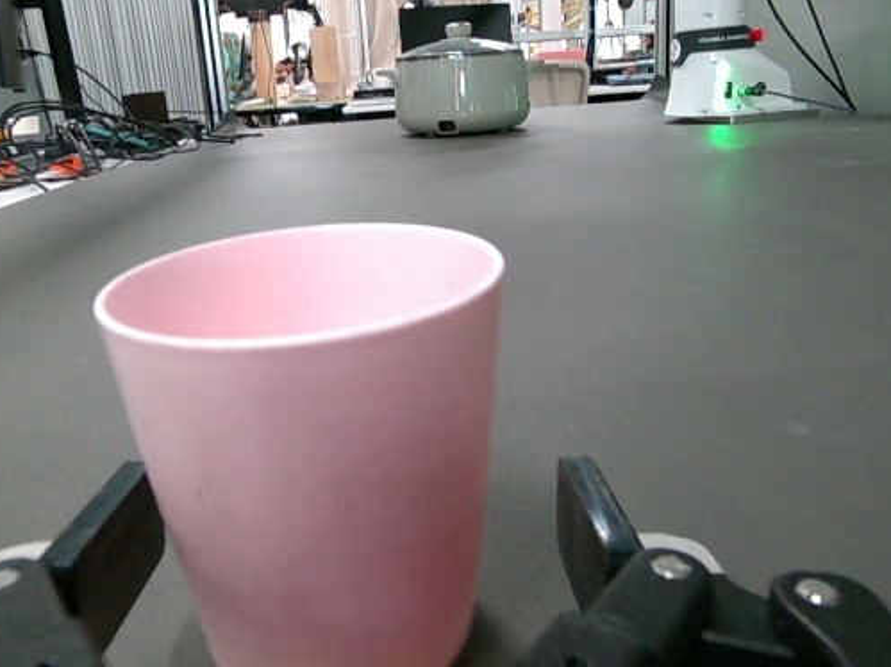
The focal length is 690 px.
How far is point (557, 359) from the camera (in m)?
0.28
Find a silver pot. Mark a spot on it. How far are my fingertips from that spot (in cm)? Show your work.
Where the fingertips would meet: pixel (364, 507), depth ≈ 16.4 cm
Silver pot: pixel (459, 86), depth ≈ 117.2 cm
Ahead = object depth - fingertip depth = 117.2 - 16.4 = 100.8 cm
Right of the fingertips ≈ 9.8 cm
Down from the fingertips ≈ -33.3 cm
Total distance = √(ahead² + right² + down²) = √(100.8² + 9.8² + (-33.3)²) = 106.6 cm
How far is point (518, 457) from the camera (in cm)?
21.1
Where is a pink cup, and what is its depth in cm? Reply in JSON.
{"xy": [304, 371], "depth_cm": 9.4}
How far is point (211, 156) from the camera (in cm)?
121.2
